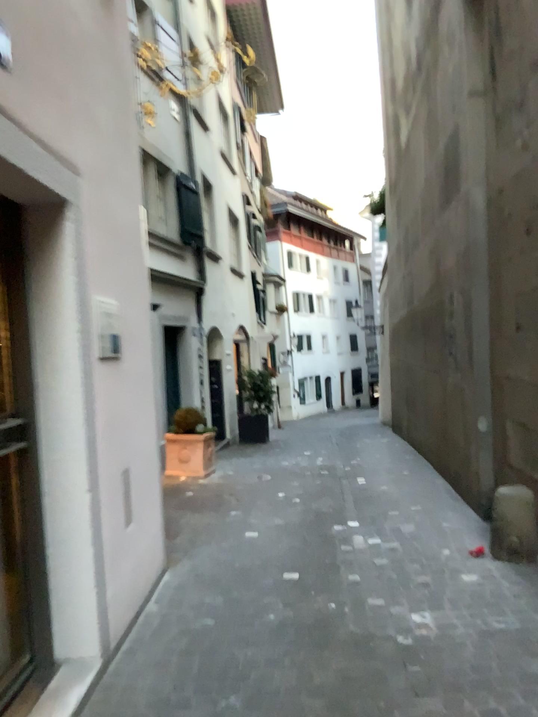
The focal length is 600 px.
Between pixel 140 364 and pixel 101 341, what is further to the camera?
pixel 140 364

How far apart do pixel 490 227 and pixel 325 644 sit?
3439 millimetres

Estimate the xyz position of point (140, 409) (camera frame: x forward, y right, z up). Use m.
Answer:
(3.69, -0.79, -0.36)

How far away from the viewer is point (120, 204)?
3.44 m

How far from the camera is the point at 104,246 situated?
10.0ft

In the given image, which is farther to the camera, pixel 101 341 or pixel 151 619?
pixel 151 619

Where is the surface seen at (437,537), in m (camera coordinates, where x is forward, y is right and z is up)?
(4.50, 1.28, -1.41)

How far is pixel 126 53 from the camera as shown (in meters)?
3.94

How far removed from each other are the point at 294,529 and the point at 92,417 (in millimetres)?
2651

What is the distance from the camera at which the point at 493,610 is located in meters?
3.19

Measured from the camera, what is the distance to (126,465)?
3.35 metres

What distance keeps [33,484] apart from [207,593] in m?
1.43

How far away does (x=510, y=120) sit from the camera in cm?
430

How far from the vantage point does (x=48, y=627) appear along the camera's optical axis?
2639 millimetres

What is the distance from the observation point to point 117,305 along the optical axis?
323cm

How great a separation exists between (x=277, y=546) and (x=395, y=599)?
125 cm

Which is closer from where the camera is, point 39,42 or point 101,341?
point 39,42

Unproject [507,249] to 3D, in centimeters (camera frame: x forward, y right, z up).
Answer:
(443, 177, 75)

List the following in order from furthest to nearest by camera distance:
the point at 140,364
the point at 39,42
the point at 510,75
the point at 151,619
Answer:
the point at 510,75 → the point at 140,364 → the point at 151,619 → the point at 39,42

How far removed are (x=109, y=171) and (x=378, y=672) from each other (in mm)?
2807

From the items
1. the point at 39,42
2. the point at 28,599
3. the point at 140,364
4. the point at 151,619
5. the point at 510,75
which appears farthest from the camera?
the point at 510,75

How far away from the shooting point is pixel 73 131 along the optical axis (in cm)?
270

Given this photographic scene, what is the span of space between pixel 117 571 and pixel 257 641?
2.54 feet
